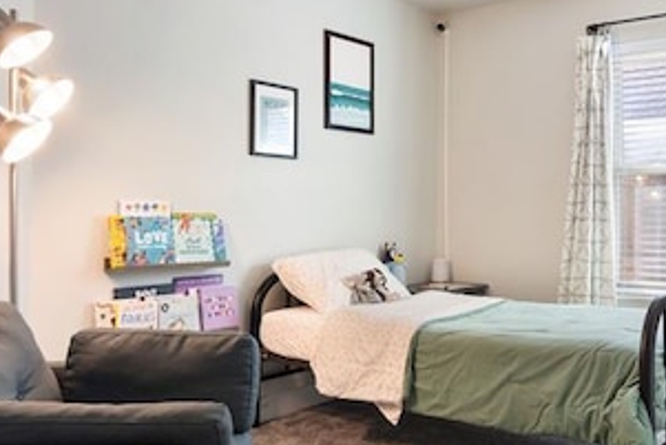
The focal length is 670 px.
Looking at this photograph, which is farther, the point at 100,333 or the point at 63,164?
the point at 63,164

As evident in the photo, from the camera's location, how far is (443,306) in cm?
348

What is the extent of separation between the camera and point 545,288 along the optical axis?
439cm

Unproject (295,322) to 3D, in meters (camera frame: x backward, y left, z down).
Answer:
(-3.59, 0.17, 0.53)

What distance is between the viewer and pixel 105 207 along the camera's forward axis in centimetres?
335

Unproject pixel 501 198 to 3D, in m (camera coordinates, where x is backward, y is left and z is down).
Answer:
(-4.65, -1.20, -0.17)

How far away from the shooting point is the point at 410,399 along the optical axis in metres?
2.97

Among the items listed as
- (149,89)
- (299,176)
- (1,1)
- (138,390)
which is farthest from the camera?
(299,176)

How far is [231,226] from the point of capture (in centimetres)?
381

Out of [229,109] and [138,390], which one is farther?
[229,109]

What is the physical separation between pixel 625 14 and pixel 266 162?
239 cm

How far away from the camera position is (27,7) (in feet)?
10.0

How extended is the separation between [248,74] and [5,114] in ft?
5.31

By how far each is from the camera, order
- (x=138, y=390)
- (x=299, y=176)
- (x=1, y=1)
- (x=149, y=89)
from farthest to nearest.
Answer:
(x=299, y=176), (x=149, y=89), (x=1, y=1), (x=138, y=390)

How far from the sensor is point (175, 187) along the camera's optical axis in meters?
3.60

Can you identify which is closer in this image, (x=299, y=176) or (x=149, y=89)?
(x=149, y=89)

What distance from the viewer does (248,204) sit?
3.89 m

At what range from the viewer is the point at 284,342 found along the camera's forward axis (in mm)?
3616

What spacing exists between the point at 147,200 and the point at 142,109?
17.0 inches

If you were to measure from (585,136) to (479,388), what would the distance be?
205 centimetres

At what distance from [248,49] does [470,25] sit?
1.78 m

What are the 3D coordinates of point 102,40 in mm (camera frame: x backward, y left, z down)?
(-3353, 999, -810)

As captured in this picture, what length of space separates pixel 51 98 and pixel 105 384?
1006mm
